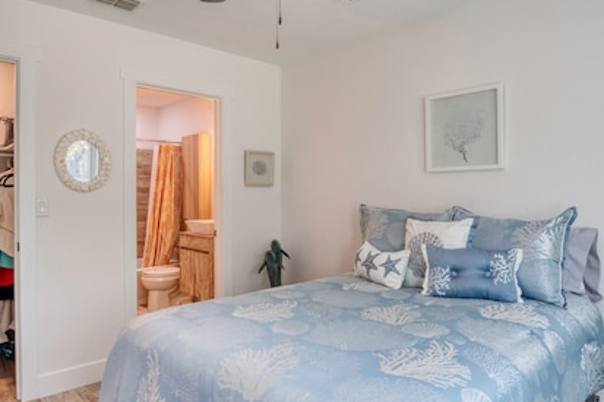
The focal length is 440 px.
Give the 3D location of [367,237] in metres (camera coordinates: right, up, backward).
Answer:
(0.43, -0.24, -2.88)

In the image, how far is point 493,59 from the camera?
2675mm

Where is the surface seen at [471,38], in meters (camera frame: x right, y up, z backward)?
(1.08, 1.03, -2.77)

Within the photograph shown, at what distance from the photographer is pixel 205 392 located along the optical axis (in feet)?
4.57

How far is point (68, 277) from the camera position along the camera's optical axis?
2854mm

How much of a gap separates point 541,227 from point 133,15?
280cm

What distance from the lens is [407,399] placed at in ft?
3.77

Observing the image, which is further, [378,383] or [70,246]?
[70,246]

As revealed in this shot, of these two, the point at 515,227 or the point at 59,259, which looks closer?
the point at 515,227

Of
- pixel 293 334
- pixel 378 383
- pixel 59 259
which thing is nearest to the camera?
pixel 378 383

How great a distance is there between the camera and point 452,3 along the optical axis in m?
2.75

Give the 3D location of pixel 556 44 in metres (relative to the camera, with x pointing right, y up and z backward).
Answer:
(1.41, 0.87, -2.43)

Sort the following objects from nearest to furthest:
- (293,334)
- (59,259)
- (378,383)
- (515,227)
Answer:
(378,383) → (293,334) → (515,227) → (59,259)

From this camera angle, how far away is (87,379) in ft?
9.66

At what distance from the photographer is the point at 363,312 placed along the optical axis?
6.43 feet

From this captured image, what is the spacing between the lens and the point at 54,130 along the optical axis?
2772 mm

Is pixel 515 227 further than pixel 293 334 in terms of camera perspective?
Yes

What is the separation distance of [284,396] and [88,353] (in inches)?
90.6

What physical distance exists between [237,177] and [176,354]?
7.66 ft

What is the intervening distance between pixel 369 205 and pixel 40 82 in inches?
93.3

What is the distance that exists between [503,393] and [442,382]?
0.73ft

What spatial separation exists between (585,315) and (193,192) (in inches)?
156

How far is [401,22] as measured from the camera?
3037mm
